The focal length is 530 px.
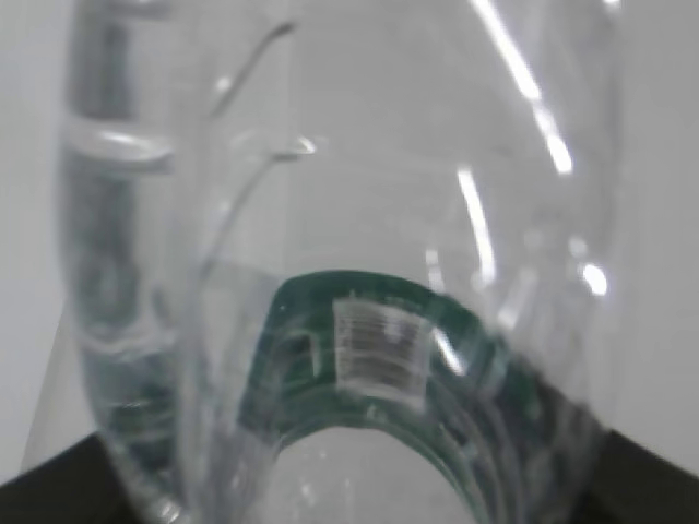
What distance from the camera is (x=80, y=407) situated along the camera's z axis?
1.435 ft

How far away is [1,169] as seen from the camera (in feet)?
1.211

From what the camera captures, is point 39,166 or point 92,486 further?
point 39,166

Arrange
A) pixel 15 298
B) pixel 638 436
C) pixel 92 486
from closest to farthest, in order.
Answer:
pixel 92 486, pixel 638 436, pixel 15 298

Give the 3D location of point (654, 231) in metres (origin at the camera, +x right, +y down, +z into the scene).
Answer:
(0.191, -0.007, 0.341)

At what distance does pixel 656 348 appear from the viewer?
333 millimetres

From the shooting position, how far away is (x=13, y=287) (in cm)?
39.5

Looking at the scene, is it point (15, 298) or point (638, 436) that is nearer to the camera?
point (638, 436)

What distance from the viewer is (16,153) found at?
1.265 feet

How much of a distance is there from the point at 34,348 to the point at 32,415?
55mm

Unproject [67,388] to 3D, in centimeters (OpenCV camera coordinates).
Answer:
(-23.3, 11.9, 44.2)

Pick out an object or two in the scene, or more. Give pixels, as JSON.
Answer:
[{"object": "bottle", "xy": [360, 164]}]

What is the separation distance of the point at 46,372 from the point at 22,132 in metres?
0.195

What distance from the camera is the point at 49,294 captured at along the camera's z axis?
0.451 meters

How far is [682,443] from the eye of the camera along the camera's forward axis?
1.071ft

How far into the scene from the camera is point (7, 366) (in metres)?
0.391

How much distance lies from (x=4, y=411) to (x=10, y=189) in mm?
161
